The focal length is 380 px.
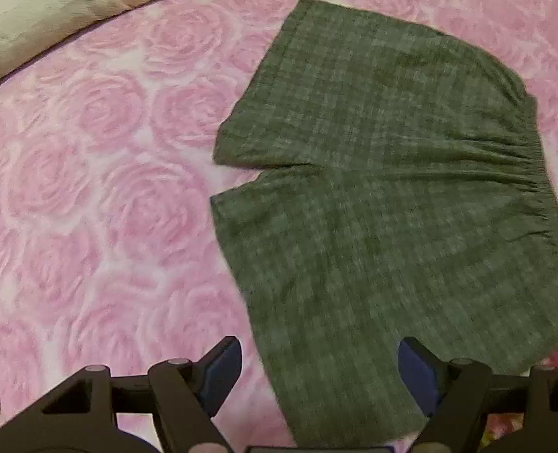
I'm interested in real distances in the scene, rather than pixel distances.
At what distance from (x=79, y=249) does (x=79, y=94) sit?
0.692ft

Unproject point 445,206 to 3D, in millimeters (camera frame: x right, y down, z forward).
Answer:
(162, -21, 349)

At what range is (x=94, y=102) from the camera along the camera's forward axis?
422mm

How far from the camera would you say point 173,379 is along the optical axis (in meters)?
0.089

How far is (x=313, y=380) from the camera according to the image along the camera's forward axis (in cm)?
30.5

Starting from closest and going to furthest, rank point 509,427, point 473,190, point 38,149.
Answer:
point 509,427 < point 473,190 < point 38,149

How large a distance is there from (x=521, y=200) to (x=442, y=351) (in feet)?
0.590

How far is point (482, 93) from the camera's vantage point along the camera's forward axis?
39.2 cm

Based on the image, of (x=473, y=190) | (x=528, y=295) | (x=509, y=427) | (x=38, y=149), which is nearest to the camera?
(x=509, y=427)

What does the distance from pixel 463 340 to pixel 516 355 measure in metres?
0.060

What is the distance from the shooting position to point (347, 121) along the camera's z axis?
390mm

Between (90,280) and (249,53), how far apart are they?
0.316 m

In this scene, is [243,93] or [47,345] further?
[243,93]

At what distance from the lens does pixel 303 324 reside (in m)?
0.320

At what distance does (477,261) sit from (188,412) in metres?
0.327

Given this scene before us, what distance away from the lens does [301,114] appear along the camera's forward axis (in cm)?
39.8

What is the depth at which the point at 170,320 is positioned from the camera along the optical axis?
0.331 meters

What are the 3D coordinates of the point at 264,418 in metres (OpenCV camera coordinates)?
(-0.015, 0.162, 0.298)

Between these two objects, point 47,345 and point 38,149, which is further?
point 38,149

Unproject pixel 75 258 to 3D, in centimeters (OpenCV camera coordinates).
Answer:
(-21.1, 2.9, 35.5)

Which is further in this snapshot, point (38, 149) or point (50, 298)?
point (38, 149)

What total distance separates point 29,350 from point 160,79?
0.339m

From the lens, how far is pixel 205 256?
1.153 ft
